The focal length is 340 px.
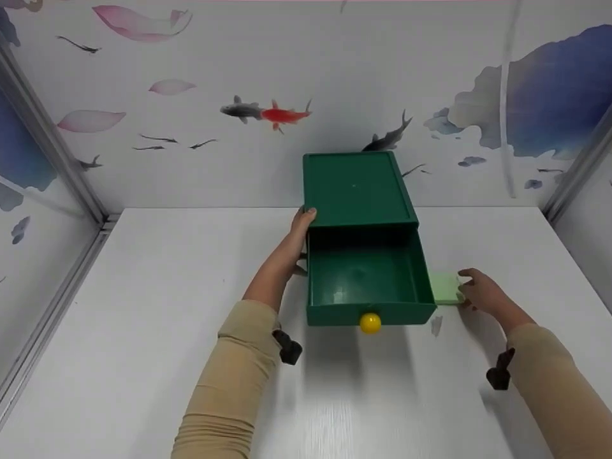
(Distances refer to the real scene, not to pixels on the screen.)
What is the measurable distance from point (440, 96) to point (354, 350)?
542 millimetres

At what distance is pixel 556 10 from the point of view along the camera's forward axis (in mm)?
566

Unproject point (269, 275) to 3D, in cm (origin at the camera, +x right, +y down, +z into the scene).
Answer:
(-5.2, 6.7, 49.3)

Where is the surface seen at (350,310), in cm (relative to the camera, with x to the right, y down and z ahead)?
(6.3, 11.4, 47.4)

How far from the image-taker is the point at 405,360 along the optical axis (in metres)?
0.612

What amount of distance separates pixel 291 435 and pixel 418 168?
0.624 meters

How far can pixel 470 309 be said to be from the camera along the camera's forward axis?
68.0cm

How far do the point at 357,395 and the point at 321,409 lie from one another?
0.215ft

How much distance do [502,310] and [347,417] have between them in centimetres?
31.3

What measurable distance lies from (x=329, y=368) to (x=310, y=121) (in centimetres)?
50.6

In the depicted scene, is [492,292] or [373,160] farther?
[373,160]

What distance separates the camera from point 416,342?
2.081 ft

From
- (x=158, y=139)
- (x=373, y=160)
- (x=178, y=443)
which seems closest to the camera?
(x=178, y=443)

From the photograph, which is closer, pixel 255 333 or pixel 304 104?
pixel 255 333

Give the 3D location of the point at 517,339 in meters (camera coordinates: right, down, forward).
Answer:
(0.314, 0.164, 0.486)

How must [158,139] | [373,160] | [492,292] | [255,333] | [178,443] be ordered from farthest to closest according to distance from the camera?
[158,139]
[373,160]
[492,292]
[255,333]
[178,443]

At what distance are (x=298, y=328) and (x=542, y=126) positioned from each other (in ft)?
2.263

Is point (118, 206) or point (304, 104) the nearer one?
point (304, 104)

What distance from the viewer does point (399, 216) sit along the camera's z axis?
0.555 meters

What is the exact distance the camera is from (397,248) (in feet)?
1.836

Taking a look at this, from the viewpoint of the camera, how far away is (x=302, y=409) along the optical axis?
56.4 cm

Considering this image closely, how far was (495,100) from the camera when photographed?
2.269 feet

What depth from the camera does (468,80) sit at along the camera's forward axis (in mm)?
665
